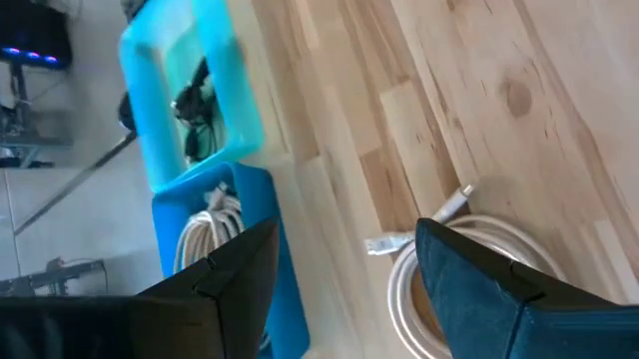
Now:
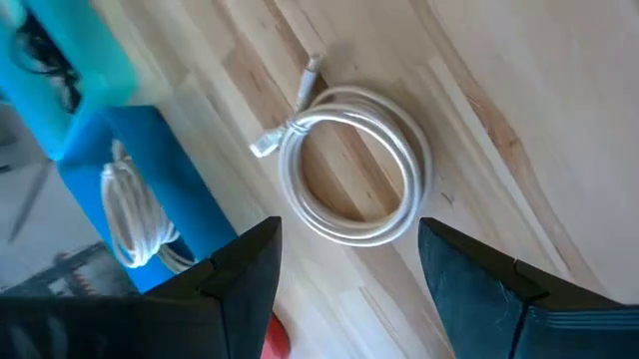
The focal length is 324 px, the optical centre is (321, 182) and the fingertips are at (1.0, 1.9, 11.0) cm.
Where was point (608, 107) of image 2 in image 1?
out of view
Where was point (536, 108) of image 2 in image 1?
out of view
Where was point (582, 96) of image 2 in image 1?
out of view
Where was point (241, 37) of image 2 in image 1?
[389, 142]
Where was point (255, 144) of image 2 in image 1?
[371, 240]
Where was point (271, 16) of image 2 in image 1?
[429, 134]
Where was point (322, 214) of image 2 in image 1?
[426, 338]
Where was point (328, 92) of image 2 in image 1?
[471, 218]
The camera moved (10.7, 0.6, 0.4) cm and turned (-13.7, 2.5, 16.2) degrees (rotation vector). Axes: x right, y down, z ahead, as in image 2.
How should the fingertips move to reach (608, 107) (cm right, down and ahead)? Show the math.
Same point in image 1: out of view, so can't triangulate
Depth: about 19.7 cm
Right of the camera: about 17.7 cm
Down from the camera: about -4.6 cm
Offset = (right, down, depth) - fingertips = (17.7, -4.6, 19.7) - (1.0, 1.9, 11.0) = (16.7, -6.5, 8.7) cm
Is that point where the fingertips would close? no
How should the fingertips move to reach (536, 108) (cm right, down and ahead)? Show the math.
Same point in image 1: out of view, so can't triangulate
Depth: about 21.5 cm
Right of the camera: about 14.5 cm
Down from the camera: about -5.0 cm
Offset = (right, down, depth) - fingertips = (14.5, -5.0, 21.5) - (1.0, 1.9, 11.0) = (13.5, -6.9, 10.5) cm
Is that point where the fingertips would close? no
